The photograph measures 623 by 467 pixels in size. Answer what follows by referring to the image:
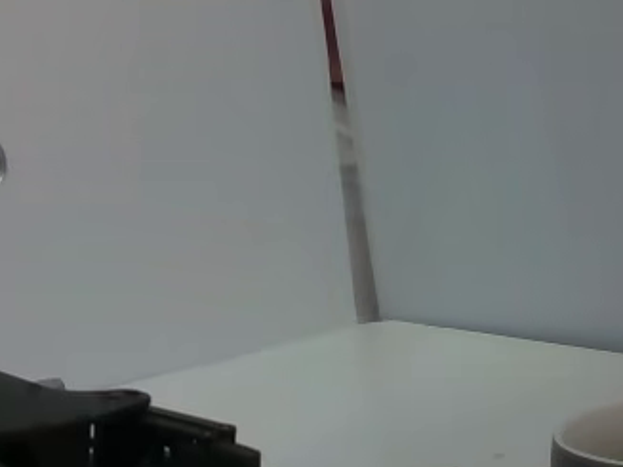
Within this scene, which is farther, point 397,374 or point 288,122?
point 288,122

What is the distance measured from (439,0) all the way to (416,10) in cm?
3.0

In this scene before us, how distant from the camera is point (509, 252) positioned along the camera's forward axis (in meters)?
0.88

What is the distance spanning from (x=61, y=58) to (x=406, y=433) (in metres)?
0.40

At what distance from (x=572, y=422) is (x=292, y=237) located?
0.63 m

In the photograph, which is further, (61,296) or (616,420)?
(61,296)

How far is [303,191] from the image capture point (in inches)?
39.05

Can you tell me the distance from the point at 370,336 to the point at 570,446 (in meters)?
0.62

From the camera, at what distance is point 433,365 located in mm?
846

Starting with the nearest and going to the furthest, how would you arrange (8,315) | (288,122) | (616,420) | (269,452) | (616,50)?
1. (616,420)
2. (269,452)
3. (616,50)
4. (8,315)
5. (288,122)

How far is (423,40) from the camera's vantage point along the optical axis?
3.006 feet

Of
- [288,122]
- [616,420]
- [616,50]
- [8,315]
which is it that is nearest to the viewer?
[616,420]

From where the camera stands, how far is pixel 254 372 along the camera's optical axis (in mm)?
898

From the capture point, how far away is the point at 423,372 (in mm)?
823

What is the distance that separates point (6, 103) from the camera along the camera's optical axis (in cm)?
86.1

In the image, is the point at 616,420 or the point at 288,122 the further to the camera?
the point at 288,122

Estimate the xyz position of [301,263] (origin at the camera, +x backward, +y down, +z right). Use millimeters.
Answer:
(-997, 26, -8)

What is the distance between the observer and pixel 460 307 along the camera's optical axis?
3.107 ft

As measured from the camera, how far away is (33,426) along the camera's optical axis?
0.37 m

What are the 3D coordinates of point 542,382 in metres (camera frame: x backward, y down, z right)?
(-0.754, 0.097, 0.150)

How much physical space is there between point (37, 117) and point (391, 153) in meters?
0.30

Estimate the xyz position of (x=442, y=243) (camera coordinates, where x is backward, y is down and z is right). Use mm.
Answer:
(-948, 8, 108)

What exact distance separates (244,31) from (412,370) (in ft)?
1.04
